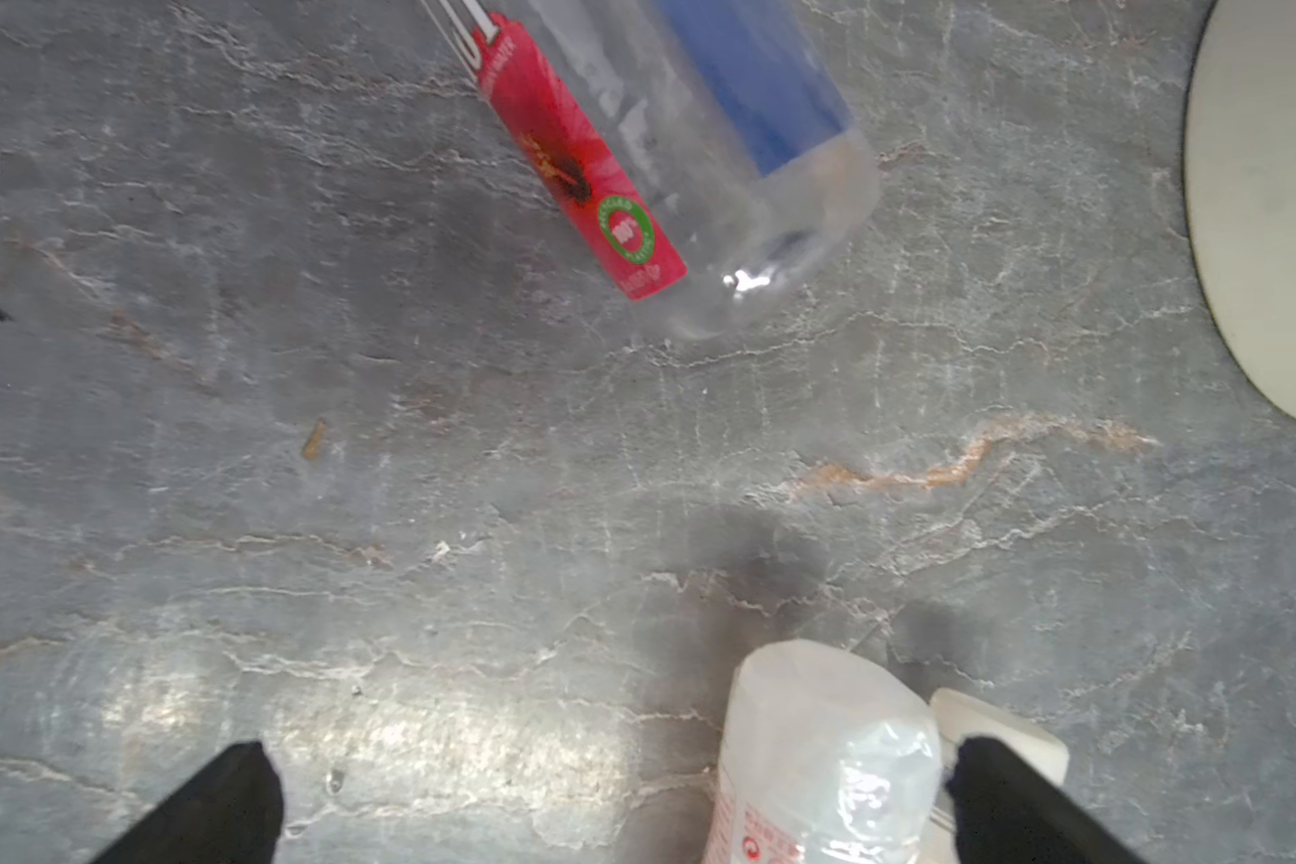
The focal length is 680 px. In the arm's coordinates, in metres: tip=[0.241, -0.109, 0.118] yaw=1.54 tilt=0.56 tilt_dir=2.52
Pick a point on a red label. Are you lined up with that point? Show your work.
Red label: pixel (537, 108)
Where the gripper would land: (467, 585)
Offset right in the image ≈ 0.008 m
Offset up in the image ≈ 0.111 m
Image right, in the arm's axes = (cos(yaw), sin(yaw)) = (cos(1.54), sin(1.54)) = (0.031, 1.000)
Image up, in the arm's axes = (-sin(yaw), cos(yaw)) = (-1.000, 0.031)
Move = offset right * image right + offset up * image up = 0.008 * (0.031, 1.000) + 0.111 * (-1.000, 0.031) = (-0.111, 0.011) m
Goal = tip + move = (0.241, -0.109) + (-0.111, 0.011) = (0.130, -0.098) m
Length of the move = sqrt((-0.111)^2 + 0.011^2) = 0.112 m
Lined up (within 0.02 m)? 0.112 >= 0.02, so no
